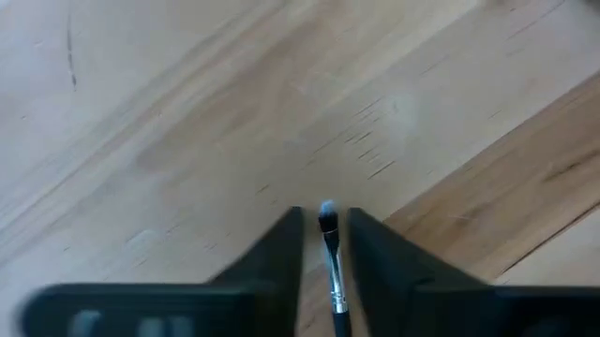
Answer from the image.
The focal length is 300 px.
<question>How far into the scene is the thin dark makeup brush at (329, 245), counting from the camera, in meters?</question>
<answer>It's roughly 0.096 m from the lens.</answer>
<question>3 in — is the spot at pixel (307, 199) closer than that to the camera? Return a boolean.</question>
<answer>false</answer>
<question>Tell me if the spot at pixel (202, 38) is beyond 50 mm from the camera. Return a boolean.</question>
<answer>true</answer>
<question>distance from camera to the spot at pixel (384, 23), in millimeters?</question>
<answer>Depth: 87 mm.</answer>
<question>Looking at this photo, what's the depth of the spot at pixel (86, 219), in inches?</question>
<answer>It's roughly 3.7 in from the lens.</answer>
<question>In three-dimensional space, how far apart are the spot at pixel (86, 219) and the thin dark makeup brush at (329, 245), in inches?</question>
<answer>~3.0 in</answer>
